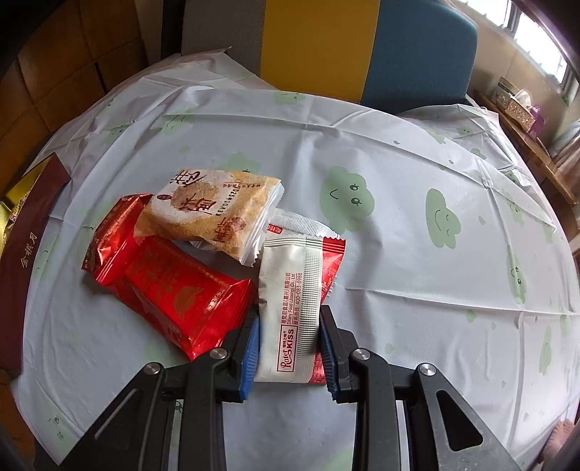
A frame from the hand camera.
Operator: The surface at <237, 157> and the surface at <159, 308>: which is further from the camera?
Robot: The surface at <237, 157>
Operator: Between the surface at <253, 243> and the surface at <326, 336>, what's closest to the camera?
Robot: The surface at <326, 336>
Operator: please estimate depth for the surface at <172, 260>
Robot: Approximately 0.123 meters
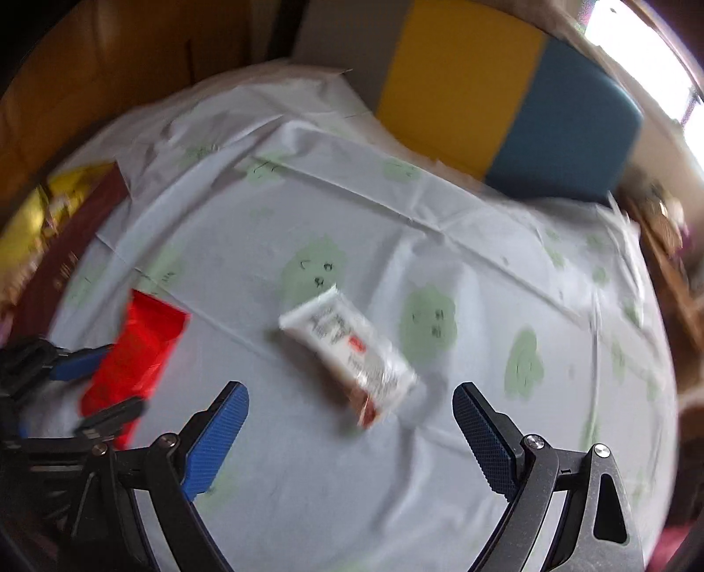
Operator: The surface at <321, 220> and the surface at <513, 158>: which is further from the camera?
Robot: The surface at <513, 158>
Operator: Between the surface at <405, 392> and the surface at <436, 266>, what's closest to the camera?
Robot: The surface at <405, 392>
Operator: please estimate depth for the surface at <563, 405>
Robot: Approximately 0.177 meters
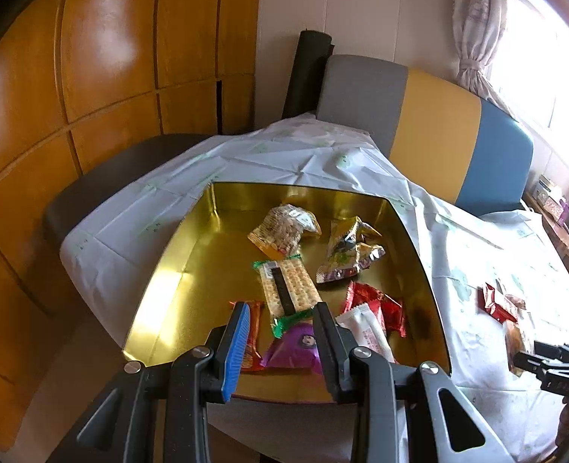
Operator: The surface at <120, 289> and the surface at <254, 124>: which is further from the camera?
Robot: The surface at <254, 124>
Operator: Between the surface at <125, 152> and the surface at <105, 224>, what's closest to the camera?
Robot: The surface at <105, 224>
Operator: please estimate depth for the surface at <327, 169>
Robot: Approximately 0.486 meters
